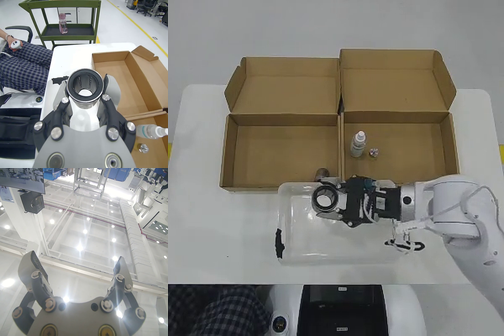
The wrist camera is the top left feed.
> What distance is the bearing sleeve at pixel (x=84, y=101) from the camera at? Tell me briefly.
It's about 9.8 centimeters away.
> Which has the larger distance to the camera, the spot at pixel (x=161, y=35) or the spot at pixel (x=15, y=17)? Tell me briefly.
The spot at pixel (x=15, y=17) is further away.
> how far between the spot at pixel (x=15, y=17) and the spot at pixel (x=69, y=83)
Tell me briefly.
I get 352.6 centimeters.
> How far into the scene is the spot at pixel (x=30, y=48), counting from the camera? Tell me briefly.
The spot at pixel (x=30, y=48) sits about 55.5 centimeters away.
